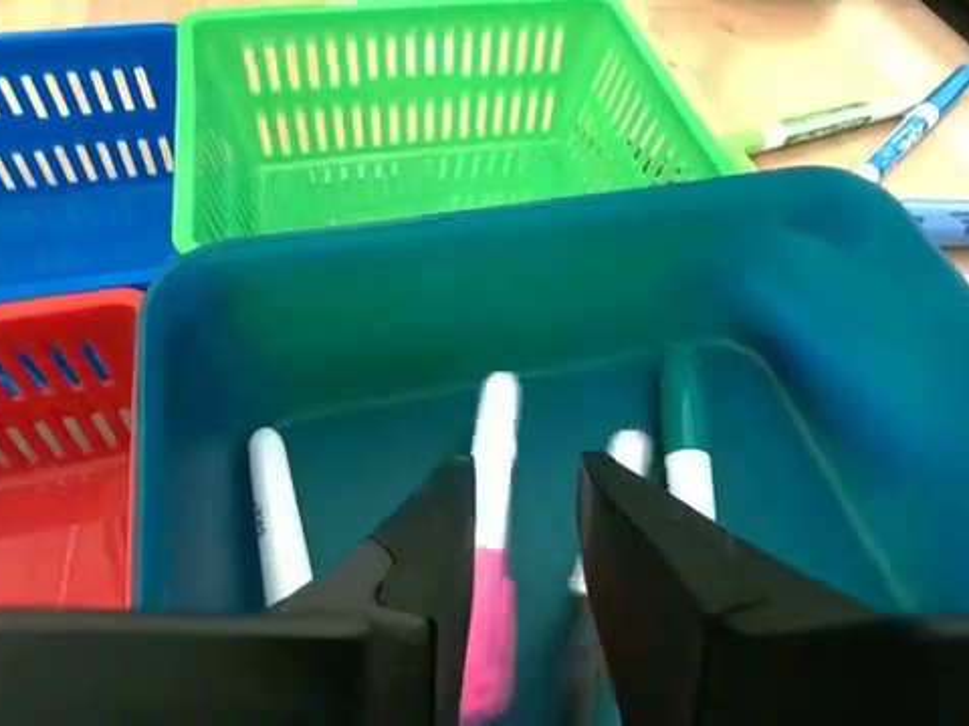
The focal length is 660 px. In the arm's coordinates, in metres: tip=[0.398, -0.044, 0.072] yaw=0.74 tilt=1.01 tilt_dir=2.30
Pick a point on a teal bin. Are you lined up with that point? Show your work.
Teal bin: pixel (412, 230)
Where the gripper would land if lowered vertically: (493, 598)
Gap right in the image ≈ -0.022 m
Gap up in the image ≈ 0.068 m
Image right, in the arm's axes = (cos(yaw), sin(yaw)) = (cos(0.74), sin(0.74)) = (0.738, 0.674)
Image up, in the arm's axes = (-sin(yaw), cos(yaw)) = (-0.674, 0.738)
Move = gap right * image right + gap up * image up = -0.022 * (0.738, 0.674) + 0.068 * (-0.674, 0.738) = (-0.062, 0.035) m
New position = tip + move = (0.398, -0.044) + (-0.062, 0.035) = (0.336, -0.009) m
Distance to move = sqrt((-0.062)^2 + 0.035^2) = 0.071 m
Lined up (within 0.02 m)? 0.071 >= 0.02, so no
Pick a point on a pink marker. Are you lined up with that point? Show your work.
Pink marker: pixel (491, 485)
Where the gripper would land if lowered vertically: (493, 598)
Gap right in the image ≈ 0.000 m
Gap up in the image ≈ 0.028 m
Image right, in the arm's axes = (cos(yaw), sin(yaw)) = (cos(0.74), sin(0.74)) = (0.738, 0.674)
Image up, in the arm's axes = (-sin(yaw), cos(yaw)) = (-0.674, 0.738)
Move = gap right * image right + gap up * image up = 0.000 * (0.738, 0.674) + 0.028 * (-0.674, 0.738) = (-0.019, 0.021) m
New position = tip + move = (0.398, -0.044) + (-0.019, 0.021) = (0.379, -0.023) m
Distance to move = sqrt((-0.019)^2 + 0.021^2) = 0.028 m
Lined up (within 0.02 m)? 0.028 >= 0.02, so no
